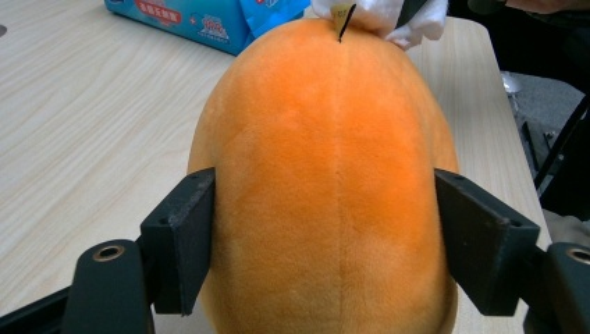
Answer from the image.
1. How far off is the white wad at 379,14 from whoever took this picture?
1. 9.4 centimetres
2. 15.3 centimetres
1. 9.4 centimetres
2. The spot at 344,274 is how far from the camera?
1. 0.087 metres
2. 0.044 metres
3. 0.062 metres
3. 0.062 metres
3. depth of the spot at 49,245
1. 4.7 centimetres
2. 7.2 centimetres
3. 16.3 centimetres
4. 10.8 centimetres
3. 16.3 centimetres
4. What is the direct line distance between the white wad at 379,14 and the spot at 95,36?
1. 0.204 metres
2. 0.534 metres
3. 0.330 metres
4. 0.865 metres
3. 0.330 metres
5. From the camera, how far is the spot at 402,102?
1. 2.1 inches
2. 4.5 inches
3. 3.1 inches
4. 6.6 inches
3. 3.1 inches
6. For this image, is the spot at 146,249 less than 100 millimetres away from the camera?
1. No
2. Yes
2. Yes
